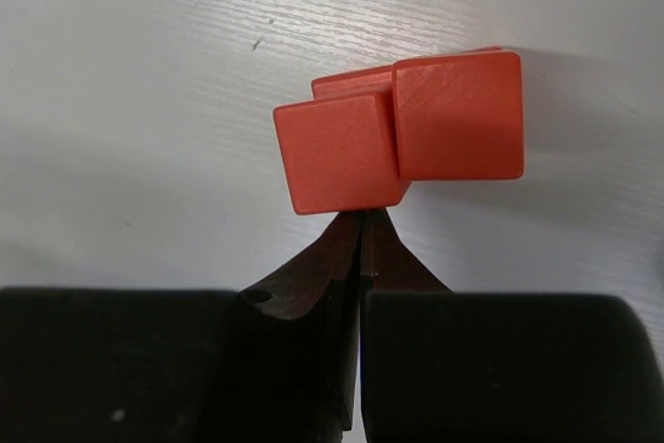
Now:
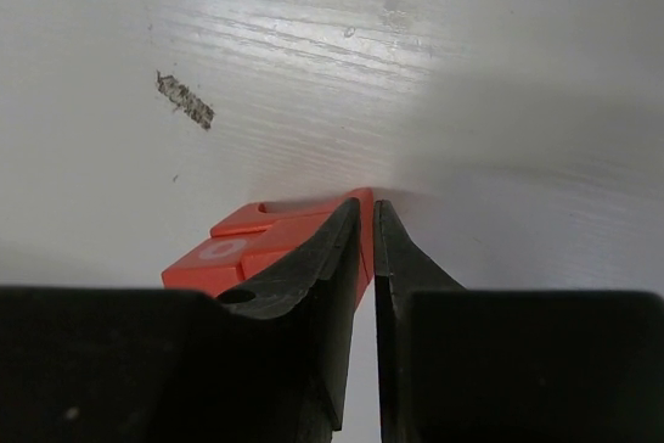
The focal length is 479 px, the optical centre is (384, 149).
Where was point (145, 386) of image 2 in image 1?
on the gripper
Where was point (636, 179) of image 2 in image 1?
out of view
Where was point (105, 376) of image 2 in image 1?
on the gripper
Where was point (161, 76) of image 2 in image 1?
out of view
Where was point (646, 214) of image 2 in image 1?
out of view
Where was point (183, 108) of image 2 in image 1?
out of view
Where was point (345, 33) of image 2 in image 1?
out of view
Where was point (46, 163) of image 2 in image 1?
[102, 34]
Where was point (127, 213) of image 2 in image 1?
[194, 92]
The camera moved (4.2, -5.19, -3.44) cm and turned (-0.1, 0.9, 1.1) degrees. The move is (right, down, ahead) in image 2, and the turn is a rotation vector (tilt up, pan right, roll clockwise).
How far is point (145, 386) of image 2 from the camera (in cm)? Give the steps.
In image 1: it moves with the camera, so can't triangulate
Depth by eye ~ 3.0 cm
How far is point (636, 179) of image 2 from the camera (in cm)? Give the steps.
In image 1: out of view, so can't triangulate
Depth by eye ~ 17.7 cm
